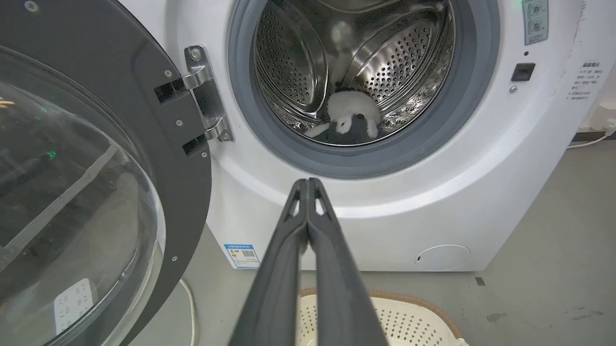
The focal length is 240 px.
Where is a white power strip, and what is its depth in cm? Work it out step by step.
Pixel: (73, 302)
Edge pixels: (61, 293), (80, 316)
Span in pixels = √((80 - 61)² + (316 - 293)²) = 30 px
Physical span ≈ 3.4 cm
Depth = focal length × physical span / span in pixels = 240 × 3.4 / 30 = 27.2 cm
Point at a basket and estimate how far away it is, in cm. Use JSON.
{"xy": [417, 325], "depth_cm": 40.0}
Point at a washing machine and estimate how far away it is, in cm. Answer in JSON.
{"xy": [165, 94], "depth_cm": 27.2}
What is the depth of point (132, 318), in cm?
21.9
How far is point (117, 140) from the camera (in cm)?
23.8
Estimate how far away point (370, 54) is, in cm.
63.2
